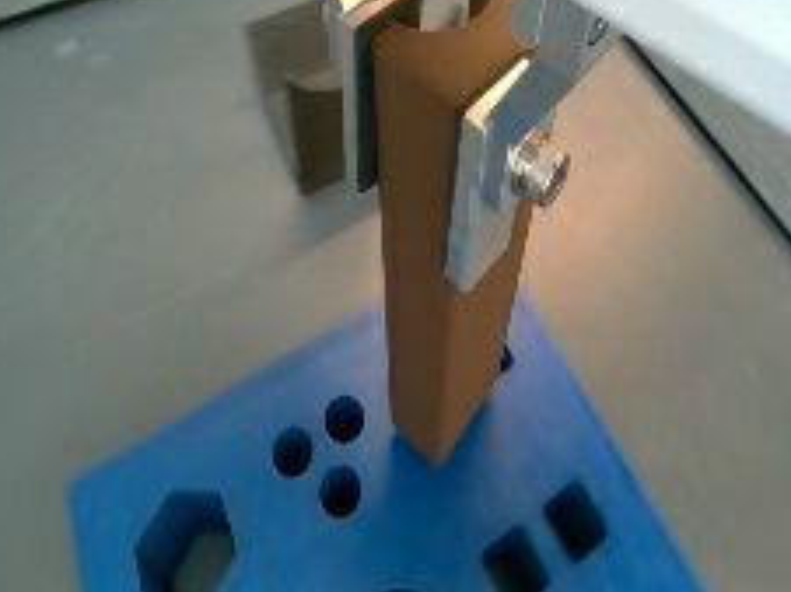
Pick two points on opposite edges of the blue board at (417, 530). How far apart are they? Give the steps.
Actual span ≈ 25.9 cm
Edge pixels: (75, 530), (663, 530)
Apparent span = 663 − 75 = 588 px
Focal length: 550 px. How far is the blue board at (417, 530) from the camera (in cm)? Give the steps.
Depth = focal length × actual span / apparent span = 550 × 25.9 / 588 = 24.2 cm
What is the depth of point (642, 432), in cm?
31.4
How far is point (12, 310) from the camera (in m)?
0.341
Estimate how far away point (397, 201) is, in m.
0.158
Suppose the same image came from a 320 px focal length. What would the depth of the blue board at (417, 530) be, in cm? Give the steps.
Depth = focal length × actual span / apparent span = 320 × 25.9 / 588 = 14.1 cm
